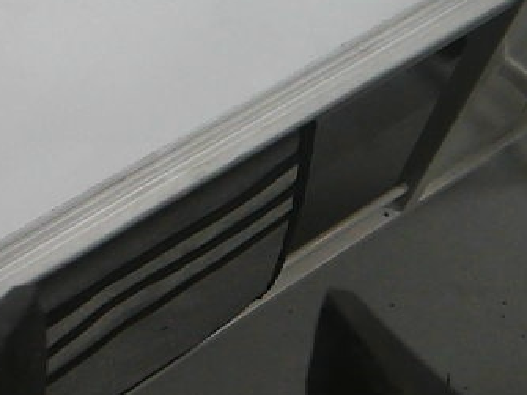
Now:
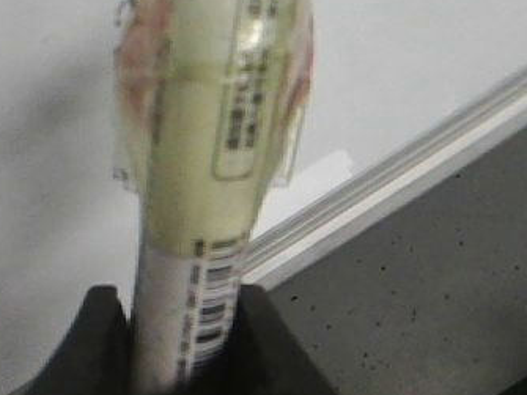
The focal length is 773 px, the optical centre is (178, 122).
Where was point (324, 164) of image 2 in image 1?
[203, 97]
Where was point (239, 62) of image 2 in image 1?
out of view
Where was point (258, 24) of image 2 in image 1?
out of view
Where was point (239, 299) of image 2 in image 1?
on the gripper
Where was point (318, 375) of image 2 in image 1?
on the gripper
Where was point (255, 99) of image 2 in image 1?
out of view
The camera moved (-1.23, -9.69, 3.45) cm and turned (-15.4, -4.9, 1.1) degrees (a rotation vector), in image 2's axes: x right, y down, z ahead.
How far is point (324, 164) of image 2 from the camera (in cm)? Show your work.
In image 1: (203, 97)
Lens distortion: small
Corrected for the turn = (203, 97) rotated by (15.4, 4.9, -1.1) degrees = (270, -120)
Disparity in y = -120 - 164 = -284 px
Pixels from centre = -120 - 122 = -242 px
Depth = (focal length * move down - pixels from centre * move ahead) / disparity = (773 * (-9.69) - (-242) * 3.45) / (-284) = (-7490.37 - (-834.9)) / (-284) = -6655.47 / (-284) = 23.4 cm
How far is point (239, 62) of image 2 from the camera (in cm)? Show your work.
In image 1: out of view, so can't triangulate
Estimated depth ≈ 8.0 cm
